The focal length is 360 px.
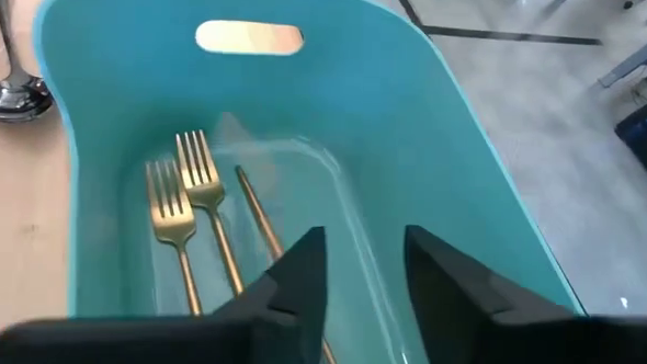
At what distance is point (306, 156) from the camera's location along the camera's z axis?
27.3 centimetres

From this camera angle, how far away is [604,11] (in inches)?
109.00

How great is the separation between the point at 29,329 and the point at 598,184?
2193mm

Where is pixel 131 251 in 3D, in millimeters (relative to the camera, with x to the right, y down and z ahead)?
(-110, 40, 204)

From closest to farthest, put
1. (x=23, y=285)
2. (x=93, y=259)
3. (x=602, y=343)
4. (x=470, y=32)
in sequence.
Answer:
(x=602, y=343) < (x=93, y=259) < (x=23, y=285) < (x=470, y=32)

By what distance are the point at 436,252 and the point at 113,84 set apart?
0.563 feet

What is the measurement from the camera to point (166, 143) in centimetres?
23.3

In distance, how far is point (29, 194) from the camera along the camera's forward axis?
0.680ft

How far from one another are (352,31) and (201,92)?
97 millimetres

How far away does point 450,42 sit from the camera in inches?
73.91

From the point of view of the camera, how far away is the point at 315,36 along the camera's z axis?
0.682 ft

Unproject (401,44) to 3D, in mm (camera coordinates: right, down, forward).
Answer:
(45, -78, 203)

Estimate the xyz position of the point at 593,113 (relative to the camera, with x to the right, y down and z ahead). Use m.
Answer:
(1.559, -0.395, 2.031)

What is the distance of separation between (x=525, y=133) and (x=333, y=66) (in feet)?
5.913

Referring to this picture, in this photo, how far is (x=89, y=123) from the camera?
0.165 m

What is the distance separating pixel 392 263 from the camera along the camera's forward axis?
244 millimetres

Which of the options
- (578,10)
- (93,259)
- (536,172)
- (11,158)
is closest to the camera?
(93,259)

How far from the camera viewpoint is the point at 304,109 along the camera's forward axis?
0.255m

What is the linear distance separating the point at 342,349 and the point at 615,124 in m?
2.540

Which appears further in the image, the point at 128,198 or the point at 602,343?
the point at 128,198

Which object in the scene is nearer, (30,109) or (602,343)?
(602,343)

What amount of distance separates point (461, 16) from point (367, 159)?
2.143 m
